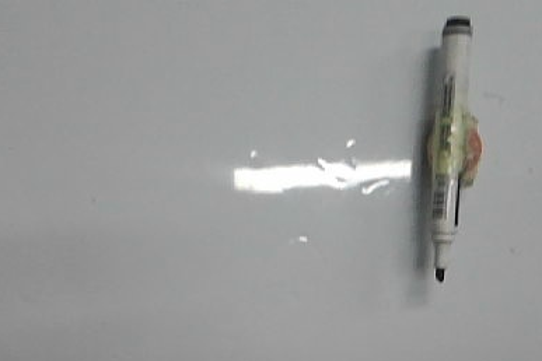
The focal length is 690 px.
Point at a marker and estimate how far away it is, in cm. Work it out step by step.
Position in the image: (450, 123)
Endpoints: (437, 278), (459, 18)
Size in the image = sqrt((459 - 437)**2 + (278 - 18)**2) = 261 px
Real size ~ 13.2 cm
Depth = focal length * real size / size in the image = 690 * 13.2 / 261 = 34.9 cm
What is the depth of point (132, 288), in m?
0.361
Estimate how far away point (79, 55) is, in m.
0.343
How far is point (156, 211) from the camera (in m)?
0.358
